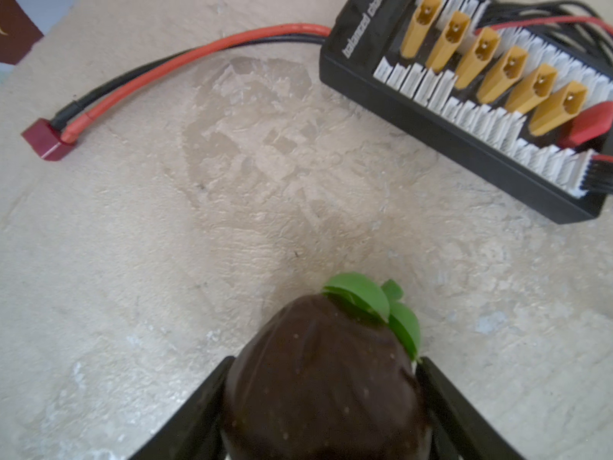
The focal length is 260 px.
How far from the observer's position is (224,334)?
0.116 m

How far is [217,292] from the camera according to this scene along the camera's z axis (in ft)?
0.388

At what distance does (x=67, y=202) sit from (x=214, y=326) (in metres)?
0.085

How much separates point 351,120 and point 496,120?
65 millimetres

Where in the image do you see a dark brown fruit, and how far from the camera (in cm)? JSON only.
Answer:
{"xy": [321, 382], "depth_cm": 6.1}

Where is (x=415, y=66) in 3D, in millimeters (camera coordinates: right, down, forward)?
(49, -68, 110)

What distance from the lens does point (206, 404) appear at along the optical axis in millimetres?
73

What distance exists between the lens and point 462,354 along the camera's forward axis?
11.2cm

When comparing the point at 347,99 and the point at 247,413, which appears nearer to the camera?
the point at 247,413

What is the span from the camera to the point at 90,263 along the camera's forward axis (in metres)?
0.121

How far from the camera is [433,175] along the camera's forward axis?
12.2 cm

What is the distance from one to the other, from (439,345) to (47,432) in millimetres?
167

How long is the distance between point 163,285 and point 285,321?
72mm

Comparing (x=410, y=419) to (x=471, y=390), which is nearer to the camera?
(x=410, y=419)

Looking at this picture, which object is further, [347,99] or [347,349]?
[347,99]

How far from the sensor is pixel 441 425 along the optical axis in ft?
0.234

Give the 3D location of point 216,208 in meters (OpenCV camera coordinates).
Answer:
(-0.041, -0.009, 0.122)

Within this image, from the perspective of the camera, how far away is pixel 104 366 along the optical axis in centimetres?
11.6
